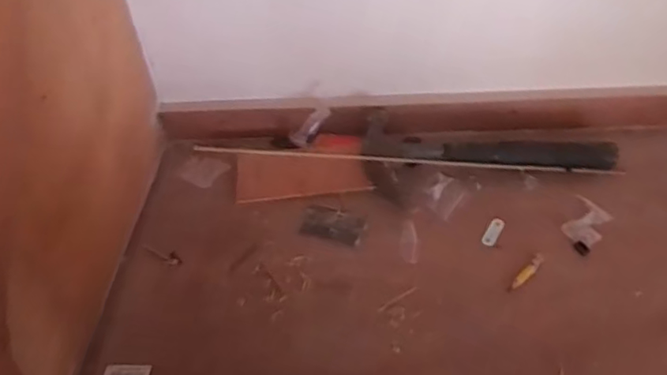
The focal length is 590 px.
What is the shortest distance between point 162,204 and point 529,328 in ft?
1.39

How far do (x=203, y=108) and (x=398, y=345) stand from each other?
15.66 inches

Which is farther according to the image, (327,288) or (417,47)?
(417,47)

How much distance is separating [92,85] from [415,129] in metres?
0.36

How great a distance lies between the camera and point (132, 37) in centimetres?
66.9

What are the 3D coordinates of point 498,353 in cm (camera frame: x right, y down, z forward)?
(14.5, 14.5, 51.8)

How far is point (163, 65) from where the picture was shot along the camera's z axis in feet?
2.36

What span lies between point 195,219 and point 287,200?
0.10 meters

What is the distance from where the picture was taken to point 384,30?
26.79 inches

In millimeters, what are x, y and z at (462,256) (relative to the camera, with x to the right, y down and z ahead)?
(130, 69, 594)

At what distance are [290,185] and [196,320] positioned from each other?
7.61 inches

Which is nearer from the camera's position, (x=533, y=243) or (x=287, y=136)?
(x=533, y=243)

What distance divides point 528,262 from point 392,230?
0.14 metres

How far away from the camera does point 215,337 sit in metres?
0.55

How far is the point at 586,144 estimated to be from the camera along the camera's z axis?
0.67 metres

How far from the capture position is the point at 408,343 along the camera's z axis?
0.53m

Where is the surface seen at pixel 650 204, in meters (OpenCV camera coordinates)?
(0.334, 0.018, 0.615)

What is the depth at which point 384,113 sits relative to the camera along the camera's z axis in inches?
27.92

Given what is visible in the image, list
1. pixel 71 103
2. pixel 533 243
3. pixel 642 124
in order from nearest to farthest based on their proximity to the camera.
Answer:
pixel 71 103 < pixel 533 243 < pixel 642 124

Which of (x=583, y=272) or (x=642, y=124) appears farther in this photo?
(x=642, y=124)

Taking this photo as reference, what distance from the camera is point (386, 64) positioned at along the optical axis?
71.0cm

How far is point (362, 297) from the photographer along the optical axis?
1.865 feet

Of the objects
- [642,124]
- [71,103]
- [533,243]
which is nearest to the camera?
[71,103]
